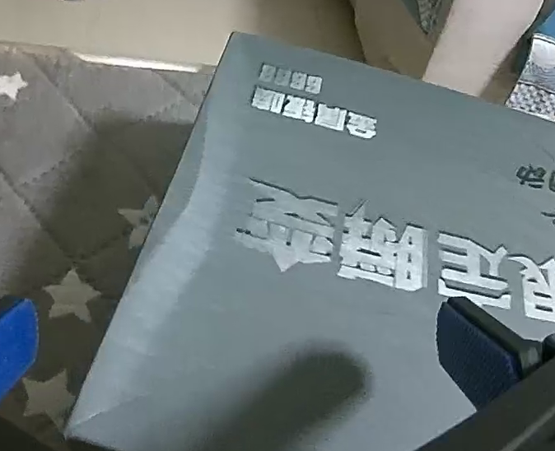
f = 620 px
<question>Report the point-to-point distance between point x=536, y=353 and the large grey-blue box lid at x=456, y=266.
A. 2.5 cm B. 5.0 cm C. 9.9 cm</question>
<answer>C.</answer>
<question>Report the point-to-point distance between point x=254, y=90 and point x=268, y=34.
A. 62.2 cm B. 134.3 cm</question>
<answer>B.</answer>
<question>Report the point-to-point distance between point x=339, y=220 and point x=496, y=360.
A. 9.8 cm B. 20.1 cm C. 41.3 cm D. 84.8 cm</question>
<answer>A.</answer>
<question>Report the point-to-point distance between point x=81, y=341 and point x=338, y=291.
A. 16.4 cm B. 10.8 cm C. 4.7 cm D. 7.1 cm</question>
<answer>B.</answer>
<question>Need to know if the large grey-blue box lid at x=456, y=266 is further from the camera than point x=268, y=34.
A. Yes B. No</question>
<answer>B.</answer>
<question>Which is nearer in depth, point x=496, y=360 or point x=254, y=90?
A. point x=496, y=360 B. point x=254, y=90</question>
<answer>A.</answer>
<question>Point x=536, y=353 is less than 20 cm from camera, true?
A. No B. Yes</question>
<answer>B.</answer>
